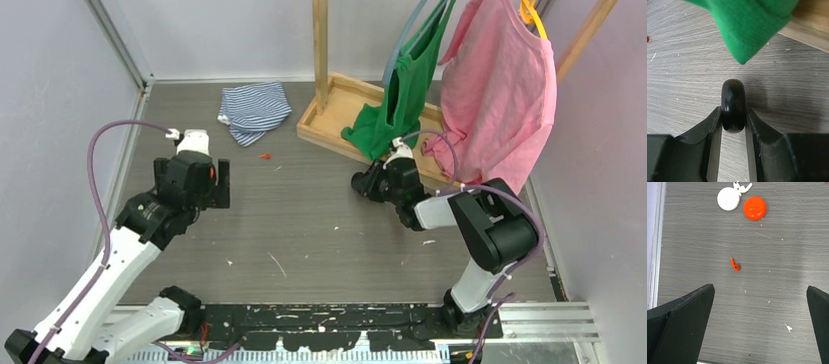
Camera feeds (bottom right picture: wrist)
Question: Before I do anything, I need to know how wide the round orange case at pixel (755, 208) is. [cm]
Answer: The estimated width of the round orange case at pixel (755, 208) is 4.8 cm.

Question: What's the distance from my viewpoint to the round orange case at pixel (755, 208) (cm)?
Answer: The range from the camera to the round orange case at pixel (755, 208) is 32.5 cm.

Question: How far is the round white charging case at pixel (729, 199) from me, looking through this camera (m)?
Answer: From the viewpoint of this photo, the round white charging case at pixel (729, 199) is 0.336 m away.

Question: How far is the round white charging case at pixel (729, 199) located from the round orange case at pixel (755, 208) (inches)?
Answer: The round white charging case at pixel (729, 199) and the round orange case at pixel (755, 208) sit about 2.4 in from each other.

